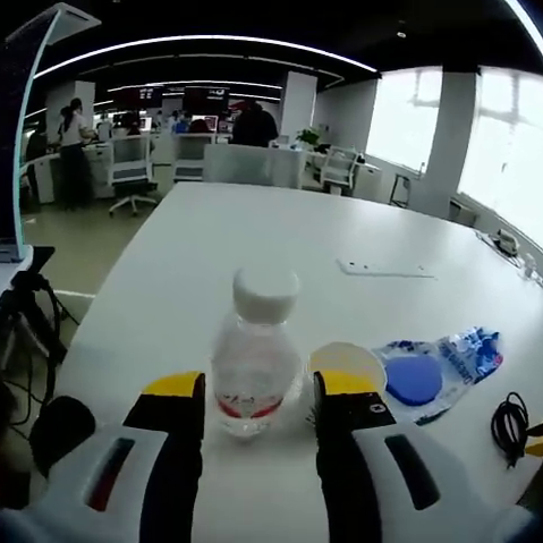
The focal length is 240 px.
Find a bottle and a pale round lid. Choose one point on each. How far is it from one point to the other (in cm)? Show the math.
Bottle: pixel (256, 362), depth ≈ 12.1 cm
Pale round lid: pixel (264, 288), depth ≈ 10.5 cm
Difference in the image plane ≈ 4.1 cm
Depth difference = 12.1 − 10.5 = 1.6 cm
Straight-line distance = √(difference in the image plane² + depth difference²) = √(4.1² + 1.6²) = 4.4 cm
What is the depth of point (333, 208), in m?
0.803
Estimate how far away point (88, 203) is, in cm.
259.6
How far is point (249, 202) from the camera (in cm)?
73.1
